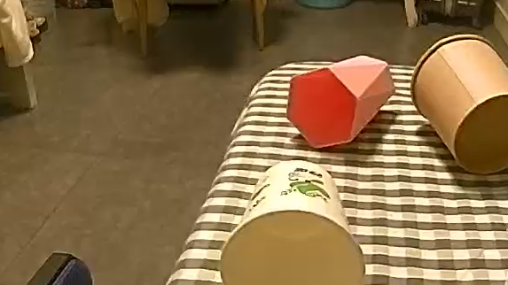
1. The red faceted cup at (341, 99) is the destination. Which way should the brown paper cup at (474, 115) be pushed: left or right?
Left
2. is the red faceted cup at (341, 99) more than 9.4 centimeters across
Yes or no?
No
